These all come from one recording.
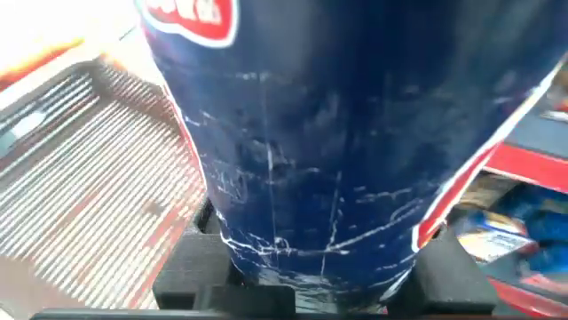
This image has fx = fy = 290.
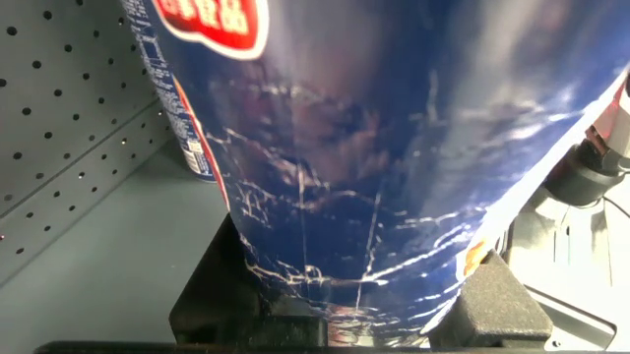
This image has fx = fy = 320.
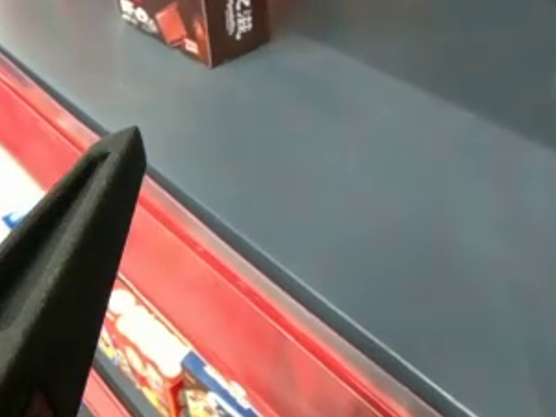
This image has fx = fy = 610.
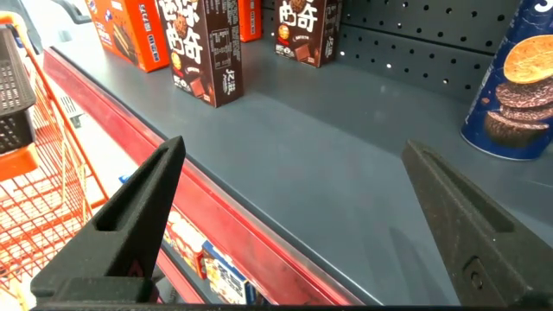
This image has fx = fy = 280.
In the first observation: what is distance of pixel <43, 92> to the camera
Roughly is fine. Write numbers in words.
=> Forty-five centimetres.
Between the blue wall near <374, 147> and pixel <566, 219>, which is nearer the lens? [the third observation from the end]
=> The blue wall near <374, 147>.
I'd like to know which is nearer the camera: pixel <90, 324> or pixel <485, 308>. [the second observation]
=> Pixel <485, 308>.
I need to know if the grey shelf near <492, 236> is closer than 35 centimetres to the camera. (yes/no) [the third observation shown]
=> Yes.
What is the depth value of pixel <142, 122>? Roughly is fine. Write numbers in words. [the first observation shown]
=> Fifty-one centimetres.
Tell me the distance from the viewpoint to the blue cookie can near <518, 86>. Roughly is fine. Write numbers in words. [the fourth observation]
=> Twenty-four centimetres.
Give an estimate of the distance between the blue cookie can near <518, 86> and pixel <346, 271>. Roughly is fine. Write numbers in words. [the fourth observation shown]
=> Twenty-two centimetres.
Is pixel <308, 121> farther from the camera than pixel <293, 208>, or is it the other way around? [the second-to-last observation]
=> Pixel <308, 121>.
